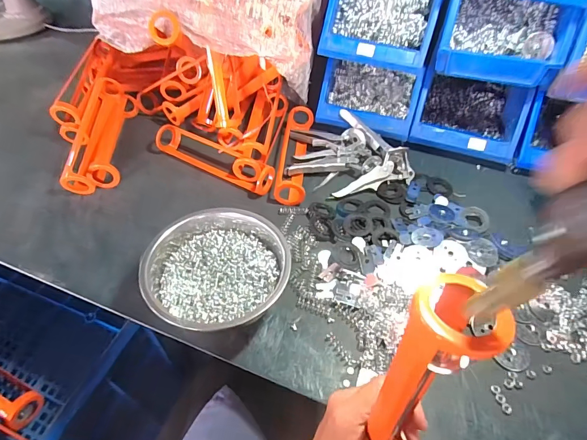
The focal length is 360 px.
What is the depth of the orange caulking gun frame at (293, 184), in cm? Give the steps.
Endpoints: (304, 106), (287, 206)
Real span ≈ 19.4 cm
Apparent span = √((304 - 287)² + (206 - 106)²) = 101 px
Depth = focal length × real span / apparent span = 360 × 19.4 / 101 = 69.1 cm
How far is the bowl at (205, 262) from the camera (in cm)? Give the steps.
Endpoints: (138, 268), (291, 268)
Real span ≈ 20.9 cm
Apparent span = 291 - 138 = 153 px
Depth = focal length × real span / apparent span = 360 × 20.9 / 153 = 49.2 cm
